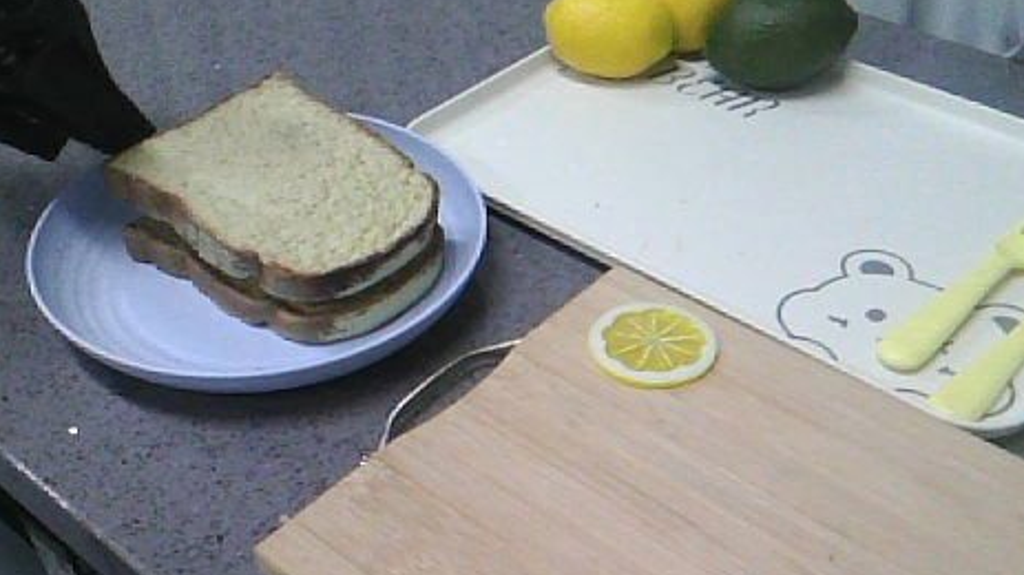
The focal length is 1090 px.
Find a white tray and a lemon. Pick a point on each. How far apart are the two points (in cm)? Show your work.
White tray: at (810, 213), depth ~ 59.5 cm
Lemon: at (653, 346), depth ~ 49.3 cm
Difference in the image plane ~ 12.8 cm
Depth difference = 59.5 - 49.3 = 10.2 cm
Total distance = sqrt(difference in the image plane**2 + depth difference**2) = sqrt(12.8**2 + 10.2**2) = 16.4 cm
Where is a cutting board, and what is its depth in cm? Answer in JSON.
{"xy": [540, 558], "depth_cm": 41.3}
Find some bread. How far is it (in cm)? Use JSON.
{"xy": [279, 191], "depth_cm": 52.2}
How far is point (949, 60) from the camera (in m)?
0.72
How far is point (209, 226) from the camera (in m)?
0.51
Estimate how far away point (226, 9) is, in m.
0.79
